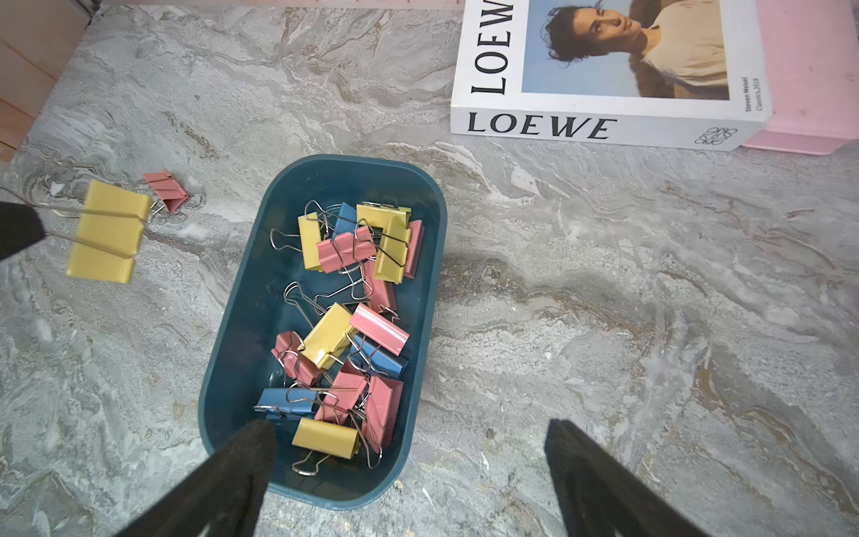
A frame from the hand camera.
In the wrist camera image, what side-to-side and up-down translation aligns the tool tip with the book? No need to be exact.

7 inches right / 4 inches up

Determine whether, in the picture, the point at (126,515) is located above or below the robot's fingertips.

Below

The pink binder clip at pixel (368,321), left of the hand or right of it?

Left

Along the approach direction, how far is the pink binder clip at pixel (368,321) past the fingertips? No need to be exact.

6 inches

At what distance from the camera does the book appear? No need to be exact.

11 inches

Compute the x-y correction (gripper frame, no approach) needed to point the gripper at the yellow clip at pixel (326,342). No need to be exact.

3 inches left / 3 inches down

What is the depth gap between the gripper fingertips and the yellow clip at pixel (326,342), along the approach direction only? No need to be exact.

6 inches

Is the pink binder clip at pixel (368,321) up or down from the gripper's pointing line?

Down

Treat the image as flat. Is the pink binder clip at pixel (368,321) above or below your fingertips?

Above

